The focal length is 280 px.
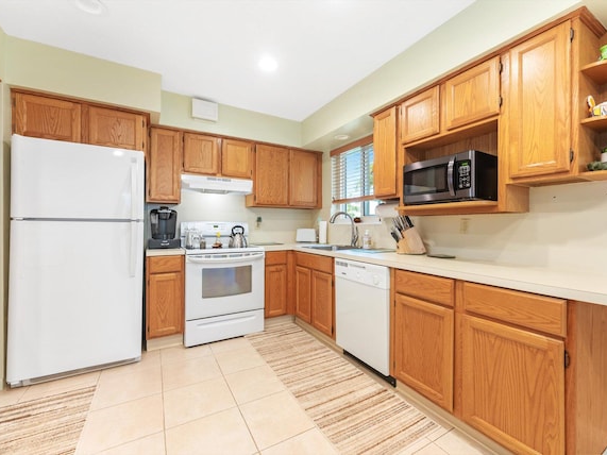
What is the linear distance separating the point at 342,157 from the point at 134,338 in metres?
3.03

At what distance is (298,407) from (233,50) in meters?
2.74

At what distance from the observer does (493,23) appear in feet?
5.40

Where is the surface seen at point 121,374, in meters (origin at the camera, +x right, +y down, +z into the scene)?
(-1.46, 1.19, 2.29)

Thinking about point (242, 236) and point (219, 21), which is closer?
point (219, 21)

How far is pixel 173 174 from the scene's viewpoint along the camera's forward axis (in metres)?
3.12

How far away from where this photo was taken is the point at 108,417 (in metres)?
1.78

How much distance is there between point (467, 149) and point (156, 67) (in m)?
2.79

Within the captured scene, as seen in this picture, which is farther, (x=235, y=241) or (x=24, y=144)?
(x=235, y=241)

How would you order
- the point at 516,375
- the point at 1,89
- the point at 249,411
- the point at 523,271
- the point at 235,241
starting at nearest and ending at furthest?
1. the point at 516,375
2. the point at 523,271
3. the point at 249,411
4. the point at 1,89
5. the point at 235,241

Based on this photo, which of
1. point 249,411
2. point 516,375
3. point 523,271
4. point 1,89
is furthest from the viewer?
point 1,89

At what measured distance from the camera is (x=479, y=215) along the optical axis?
2043 mm

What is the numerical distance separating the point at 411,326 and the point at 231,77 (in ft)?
8.92

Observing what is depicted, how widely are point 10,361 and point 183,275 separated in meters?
1.27

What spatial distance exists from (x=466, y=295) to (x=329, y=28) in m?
2.02

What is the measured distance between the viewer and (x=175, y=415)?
1784mm

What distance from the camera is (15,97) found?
7.41ft

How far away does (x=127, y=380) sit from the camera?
7.26 ft

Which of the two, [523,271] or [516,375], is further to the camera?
[523,271]

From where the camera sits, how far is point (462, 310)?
1520mm

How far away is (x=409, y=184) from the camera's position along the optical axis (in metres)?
2.22

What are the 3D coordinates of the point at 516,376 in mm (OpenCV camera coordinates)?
(1015, 711, 1280)

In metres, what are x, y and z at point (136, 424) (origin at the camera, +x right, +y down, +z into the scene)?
(-1.00, 1.18, 1.70)
